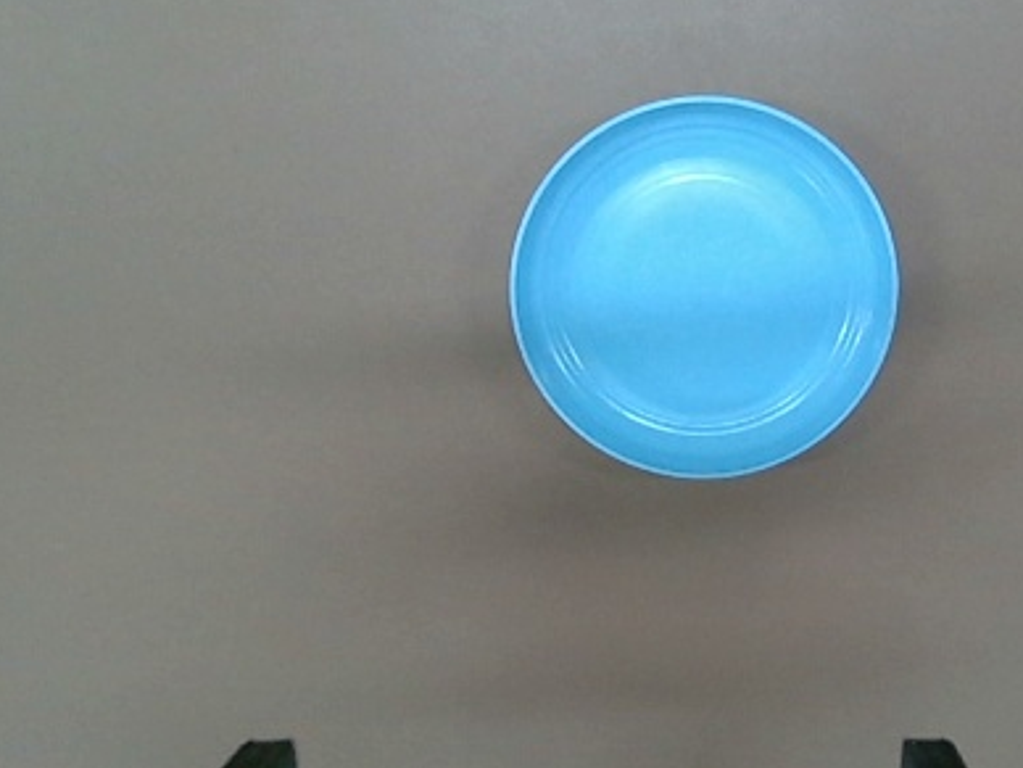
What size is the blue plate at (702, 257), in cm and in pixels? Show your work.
Physical span: about 19.5 cm
Edges: (512, 287), (895, 287)
Span in the image = 895 - 512 = 383 px
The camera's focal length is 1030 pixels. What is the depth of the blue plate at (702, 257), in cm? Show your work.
Depth = focal length * physical span / span in the image = 1030 * 19.5 / 383 = 52.4 cm
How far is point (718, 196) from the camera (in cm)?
52.6
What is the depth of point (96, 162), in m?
0.53
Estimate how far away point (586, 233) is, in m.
0.53
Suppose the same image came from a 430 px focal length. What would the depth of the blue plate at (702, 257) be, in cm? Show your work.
Depth = focal length * physical span / span in the image = 430 * 19.5 / 383 = 21.9 cm
